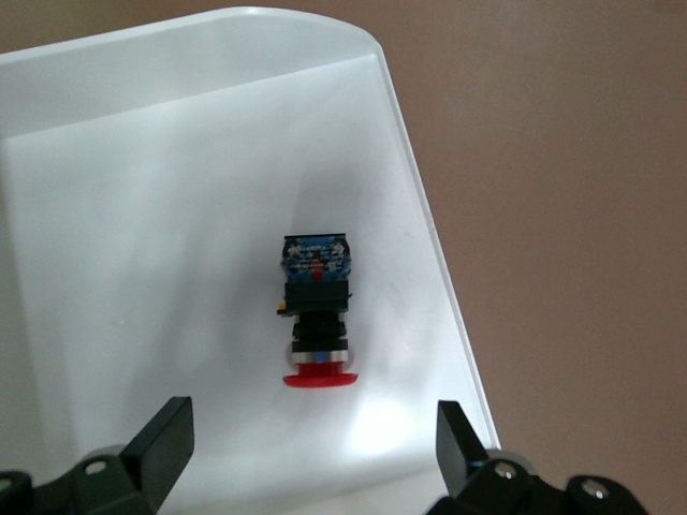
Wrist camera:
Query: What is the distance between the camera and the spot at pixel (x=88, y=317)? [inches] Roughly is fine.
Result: Around 9 inches
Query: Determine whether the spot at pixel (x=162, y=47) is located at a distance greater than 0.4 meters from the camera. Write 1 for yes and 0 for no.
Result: 0
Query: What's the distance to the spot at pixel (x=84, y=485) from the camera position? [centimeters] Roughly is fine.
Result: Around 10 centimeters
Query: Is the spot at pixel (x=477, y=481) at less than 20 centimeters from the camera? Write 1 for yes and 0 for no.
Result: 1
